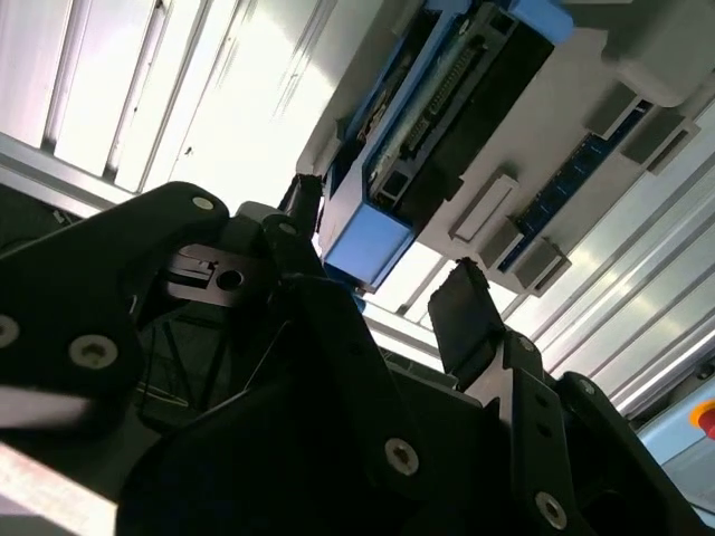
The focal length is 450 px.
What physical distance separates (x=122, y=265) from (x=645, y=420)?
518mm

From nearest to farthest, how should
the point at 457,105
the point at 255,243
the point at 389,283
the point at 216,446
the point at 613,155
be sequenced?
1. the point at 216,446
2. the point at 255,243
3. the point at 457,105
4. the point at 613,155
5. the point at 389,283

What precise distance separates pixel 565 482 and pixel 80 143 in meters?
0.33

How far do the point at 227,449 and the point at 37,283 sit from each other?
3.7 cm

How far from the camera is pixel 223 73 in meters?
0.27

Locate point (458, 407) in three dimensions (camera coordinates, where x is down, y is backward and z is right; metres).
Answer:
(0.028, -0.089, 0.021)

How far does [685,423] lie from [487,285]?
397 mm

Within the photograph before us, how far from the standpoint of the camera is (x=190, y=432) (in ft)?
0.20

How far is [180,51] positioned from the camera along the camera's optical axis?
26.3 cm

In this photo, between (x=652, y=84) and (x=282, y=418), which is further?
(x=652, y=84)

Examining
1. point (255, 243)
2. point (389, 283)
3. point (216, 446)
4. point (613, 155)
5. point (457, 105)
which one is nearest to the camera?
point (216, 446)

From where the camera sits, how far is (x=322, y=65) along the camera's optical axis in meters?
0.27

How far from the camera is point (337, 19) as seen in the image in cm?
25.6

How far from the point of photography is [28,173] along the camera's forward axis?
11.69 inches

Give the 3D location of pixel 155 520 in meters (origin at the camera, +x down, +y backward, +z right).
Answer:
(0.030, -0.052, -0.023)

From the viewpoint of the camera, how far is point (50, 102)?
0.28 meters

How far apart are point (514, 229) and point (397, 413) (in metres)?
0.26

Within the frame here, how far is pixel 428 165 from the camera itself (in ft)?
0.47

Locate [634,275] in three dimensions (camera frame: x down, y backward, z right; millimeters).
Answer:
(8, -358, 227)

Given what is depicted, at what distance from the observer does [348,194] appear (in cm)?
16.9

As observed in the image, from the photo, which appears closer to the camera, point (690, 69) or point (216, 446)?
point (216, 446)

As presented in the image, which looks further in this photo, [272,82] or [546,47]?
[272,82]

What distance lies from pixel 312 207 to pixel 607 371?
1.285 ft
